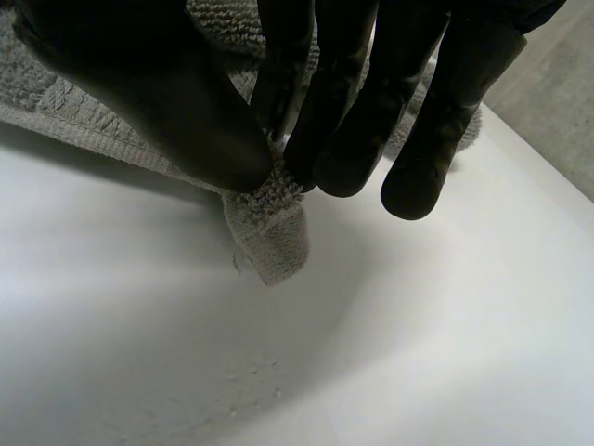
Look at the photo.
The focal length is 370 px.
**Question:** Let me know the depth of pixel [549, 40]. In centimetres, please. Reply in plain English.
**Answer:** Its depth is about 51 cm.

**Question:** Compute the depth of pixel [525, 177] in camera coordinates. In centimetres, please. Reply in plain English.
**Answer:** Roughly 40 cm.

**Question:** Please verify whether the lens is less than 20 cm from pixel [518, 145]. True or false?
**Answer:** False.

